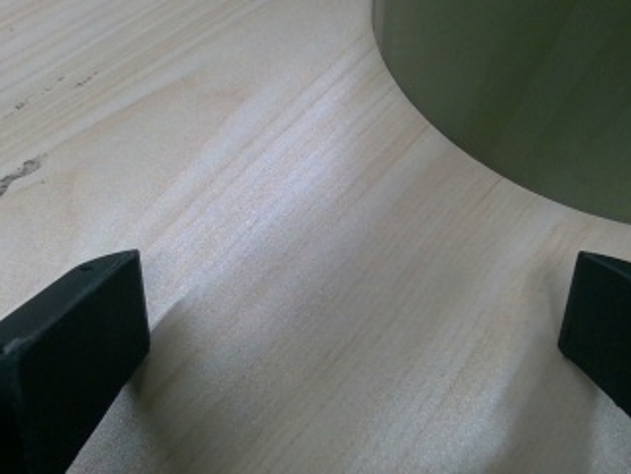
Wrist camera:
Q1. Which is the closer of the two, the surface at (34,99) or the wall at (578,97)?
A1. The wall at (578,97), it seems.

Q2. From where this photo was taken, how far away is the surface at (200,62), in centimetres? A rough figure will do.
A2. 14 cm, roughly.

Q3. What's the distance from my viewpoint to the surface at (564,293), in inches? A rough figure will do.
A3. Estimated at 4 in.

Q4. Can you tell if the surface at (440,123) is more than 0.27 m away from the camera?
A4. No

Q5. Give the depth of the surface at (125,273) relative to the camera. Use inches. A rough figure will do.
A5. 3 in from the camera.

